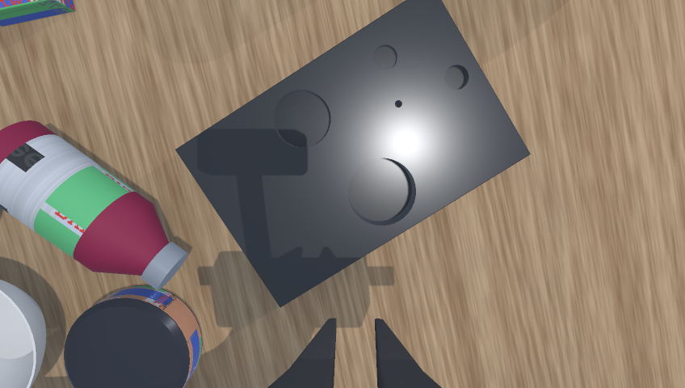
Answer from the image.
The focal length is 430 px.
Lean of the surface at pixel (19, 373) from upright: 35°
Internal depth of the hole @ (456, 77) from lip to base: 0.8 centimeters
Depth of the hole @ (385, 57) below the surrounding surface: 0.4 centimeters
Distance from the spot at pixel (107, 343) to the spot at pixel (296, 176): 16.8 centimeters
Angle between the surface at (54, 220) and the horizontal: 7°
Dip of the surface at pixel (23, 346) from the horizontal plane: 0°
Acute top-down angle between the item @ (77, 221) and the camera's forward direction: 53°
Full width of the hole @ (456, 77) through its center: 1.6 centimeters
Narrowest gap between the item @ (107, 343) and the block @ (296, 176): 6.2 centimeters
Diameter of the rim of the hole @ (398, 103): 0.5 centimeters
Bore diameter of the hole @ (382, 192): 4.5 centimeters
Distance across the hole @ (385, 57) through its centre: 1.6 centimeters
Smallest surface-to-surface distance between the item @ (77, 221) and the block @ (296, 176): 3.1 centimeters
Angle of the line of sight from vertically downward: 6°
